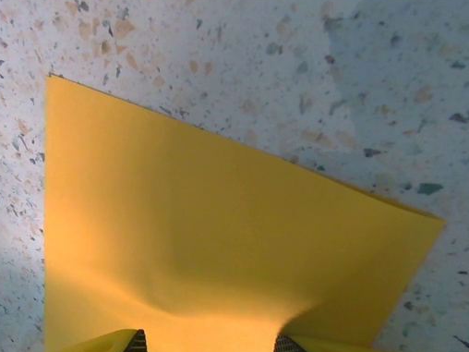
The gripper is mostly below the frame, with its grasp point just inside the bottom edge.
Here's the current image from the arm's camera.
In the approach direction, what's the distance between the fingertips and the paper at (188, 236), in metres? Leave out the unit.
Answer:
0.009
